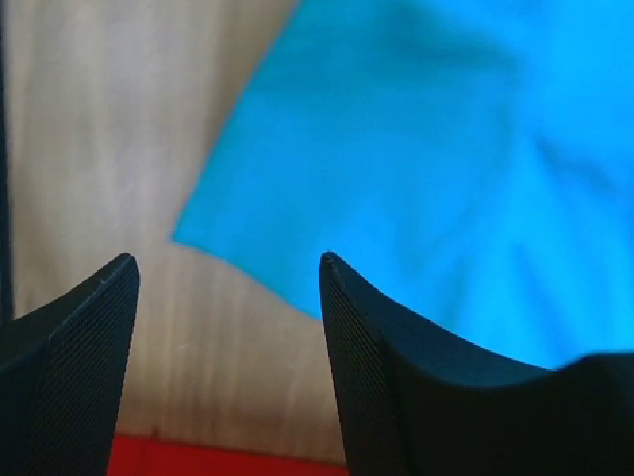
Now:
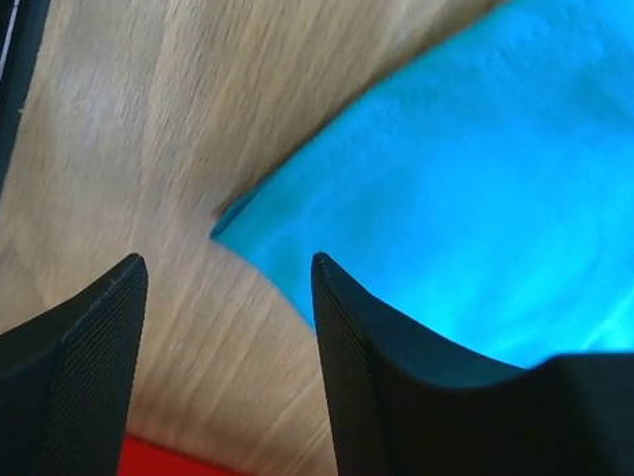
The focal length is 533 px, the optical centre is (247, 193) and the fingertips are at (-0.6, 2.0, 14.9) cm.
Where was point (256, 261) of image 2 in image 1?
[217, 251]
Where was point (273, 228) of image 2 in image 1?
[217, 218]
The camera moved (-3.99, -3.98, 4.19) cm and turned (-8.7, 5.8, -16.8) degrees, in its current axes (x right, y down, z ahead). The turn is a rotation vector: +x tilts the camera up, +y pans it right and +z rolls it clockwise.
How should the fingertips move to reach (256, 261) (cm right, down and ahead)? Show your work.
In image 1: (217, 251)
Lens distortion: small
Corrected for the turn = (217, 251) rotated by (8.7, -5.8, 16.8) degrees = (159, 152)
Disparity in y = 152 - 261 = -109 px
Pixels from centre = 152 - 193 = -41 px
Depth = (focal length · move down - pixels from centre · move ahead) / disparity = (533 · (-3.98) - (-41) · 4.19) / (-109) = (-2121.34 - (-171.79)) / (-109) = -1949.55 / (-109) = 17.9 cm
Right of the camera = (x - centre x) · depth / focal length = (256 - 247) · 17.9 / 533 = 0.3 cm
Down from the camera = (y - centre y) · depth / focal length = (261 - 193) · 17.9 / 533 = 2.3 cm
Offset = (right, down, depth) - fingertips = (0.3, 2.3, 17.9) - (-0.6, 2.0, 14.9) = (0.9, 0.3, 3.0) cm
Between the fingers? no
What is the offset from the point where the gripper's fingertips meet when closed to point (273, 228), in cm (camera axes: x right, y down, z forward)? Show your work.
In image 1: (217, 218)
Lens distortion: small
Corrected for the turn = (217, 218) rotated by (8.7, -5.8, 16.8) degrees = (169, 120)
Disparity in y = 120 - 228 = -108 px
Pixels from centre = 120 - 193 = -73 px
Depth = (focal length · move down - pixels from centre · move ahead) / disparity = (533 · (-3.98) - (-73) · 4.19) / (-108) = (-2121.34 - (-305.87)) / (-108) = -1815.47 / (-108) = 16.8 cm
Right of the camera = (x - centre x) · depth / focal length = (273 - 247) · 16.8 / 533 = 0.8 cm
Down from the camera = (y - centre y) · depth / focal length = (228 - 193) · 16.8 / 533 = 1.1 cm
Offset = (right, down, depth) - fingertips = (0.8, 1.1, 16.8) - (-0.6, 2.0, 14.9) = (1.4, -0.9, 1.9) cm
Between the fingers? no
